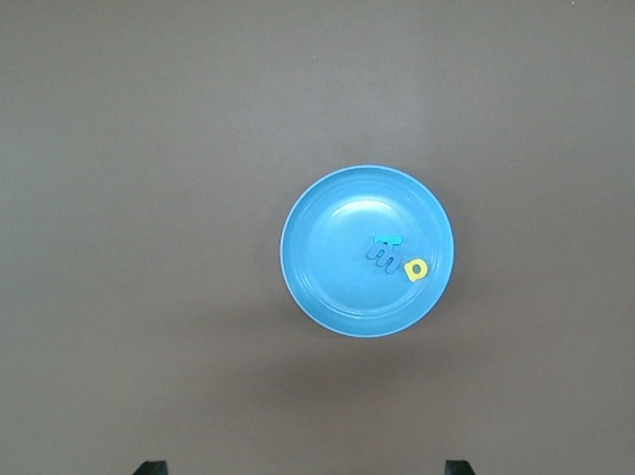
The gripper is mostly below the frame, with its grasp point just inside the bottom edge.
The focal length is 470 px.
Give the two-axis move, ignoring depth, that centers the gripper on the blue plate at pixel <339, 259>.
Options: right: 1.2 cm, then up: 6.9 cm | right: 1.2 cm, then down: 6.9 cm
right: 1.2 cm, then up: 6.9 cm
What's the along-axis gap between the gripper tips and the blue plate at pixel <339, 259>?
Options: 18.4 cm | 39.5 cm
39.5 cm
